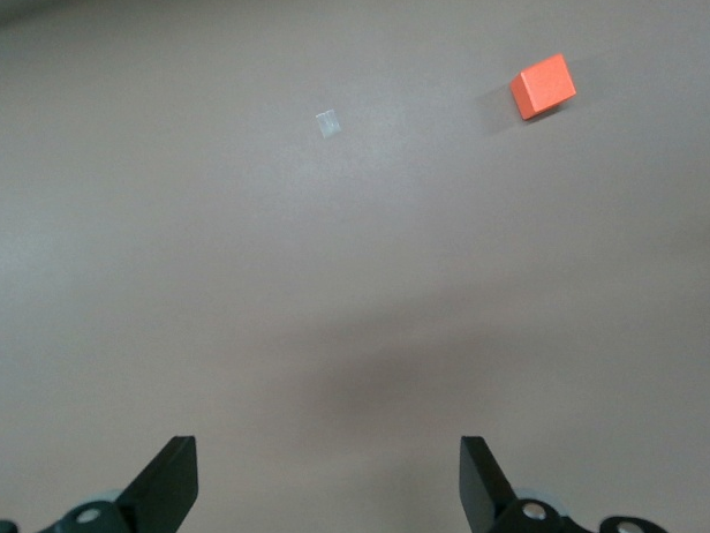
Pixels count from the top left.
How far do you reckon point (368, 113) is from point (679, 350)? (Unit: m)

0.509 m

For this image, determine the depth of point (54, 57). (Unit: m)

0.586 m

How far is it from point (648, 403) over to point (216, 388)? (Unit: m)

0.591 m

0.4 m — is point (216, 388) closer than that to the camera? Return a boolean.

false

What depth would a depth sensor at the camera report for point (648, 403)? (Unit: m)

0.587 m

distance camera point (368, 113)
(Unit: m)

0.568 m

